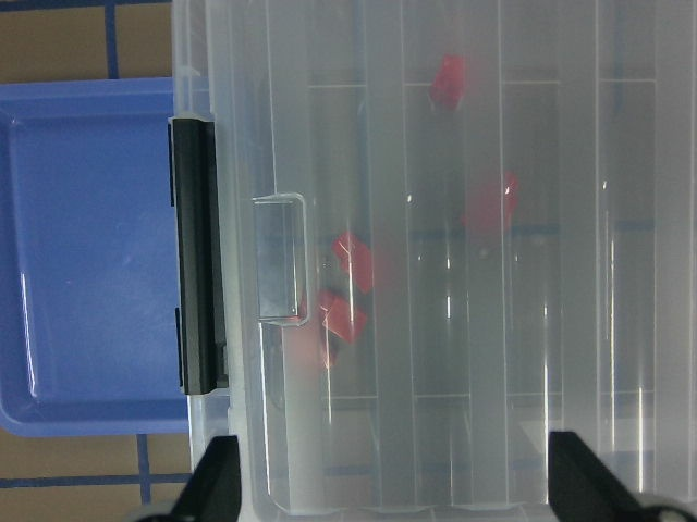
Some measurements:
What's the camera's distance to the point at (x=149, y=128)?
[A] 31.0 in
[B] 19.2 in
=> [B]
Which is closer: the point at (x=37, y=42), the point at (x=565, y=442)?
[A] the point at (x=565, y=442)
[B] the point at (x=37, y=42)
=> [A]
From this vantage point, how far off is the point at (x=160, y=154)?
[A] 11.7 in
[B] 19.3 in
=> [B]
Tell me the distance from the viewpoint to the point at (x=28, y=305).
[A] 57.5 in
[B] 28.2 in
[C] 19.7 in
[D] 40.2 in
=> [C]
